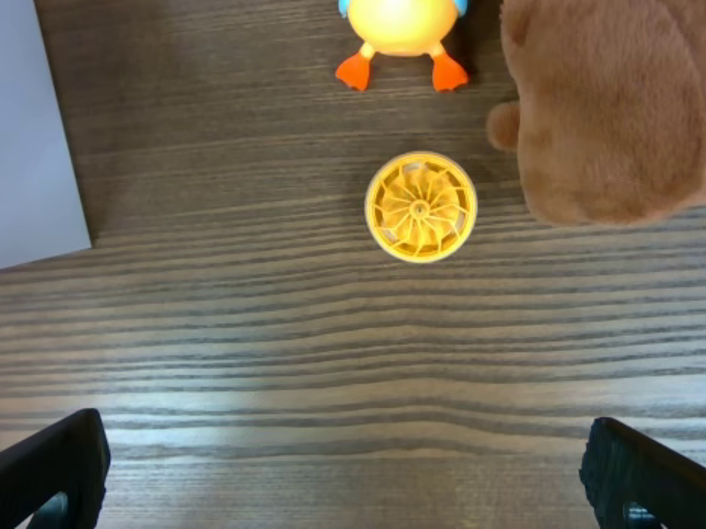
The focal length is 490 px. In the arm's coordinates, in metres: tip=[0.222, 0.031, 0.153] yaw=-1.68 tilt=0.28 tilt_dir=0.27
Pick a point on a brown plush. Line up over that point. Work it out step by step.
Brown plush: at (641, 127)
Spot straight below the gripper: (388, 270)
Gap right in the picture: about 0.085 m
Gap up in the picture: about 0.066 m
Picture right, in the arm's axes = (cos(yaw), sin(yaw)) = (cos(-1.68), sin(-1.68)) = (-0.109, -0.994)
Picture up, in the arm's axes = (-sin(yaw), cos(yaw)) = (0.994, -0.109)
Move = gap right * picture right + gap up * picture up = 0.085 * (-0.109, -0.994) + 0.066 * (0.994, -0.109) = (0.056, -0.092) m
New position = tip + move = (0.222, 0.031) + (0.056, -0.092) = (0.278, -0.061) m
Length of the move = sqrt(0.056^2 + (-0.092)^2) = 0.108 m
Lined up already (within 0.02 m)? 0.108 >= 0.02, so no
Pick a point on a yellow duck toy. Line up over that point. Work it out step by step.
Yellow duck toy: at (404, 15)
Spot straight below the gripper: (388, 270)
Gap right in the picture: about 0.006 m
Gap up in the picture: about 0.113 m
Picture right, in the arm's axes = (cos(yaw), sin(yaw)) = (cos(-1.68), sin(-1.68)) = (-0.109, -0.994)
Picture up, in the arm's axes = (-sin(yaw), cos(yaw)) = (0.994, -0.109)
Move = gap right * picture right + gap up * picture up = 0.006 * (-0.109, -0.994) + 0.113 * (0.994, -0.109) = (0.112, -0.018) m
New position = tip + move = (0.222, 0.031) + (0.112, -0.018) = (0.334, 0.013) m
Length of the move = sqrt(0.112^2 + (-0.018)^2) = 0.113 m
Lined up already (within 0.02 m)? 0.113 >= 0.02, so no
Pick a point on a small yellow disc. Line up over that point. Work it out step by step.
Small yellow disc: at (421, 198)
Spot straight below the gripper: (388, 270)
Gap right in the picture: about 0.015 m
Gap up in the picture: about 0.039 m
Picture right, in the arm's axes = (cos(yaw), sin(yaw)) = (cos(-1.68), sin(-1.68)) = (-0.109, -0.994)
Picture up, in the arm's axes = (-sin(yaw), cos(yaw)) = (0.994, -0.109)
Move = gap right * picture right + gap up * picture up = 0.015 * (-0.109, -0.994) + 0.039 * (0.994, -0.109) = (0.037, -0.019) m
New position = tip + move = (0.222, 0.031) + (0.037, -0.019) = (0.259, 0.012) m
Length of the move = sqrt(0.037^2 + (-0.019)^2) = 0.042 m
Lined up already (within 0.02 m)? 0.042 >= 0.02, so no
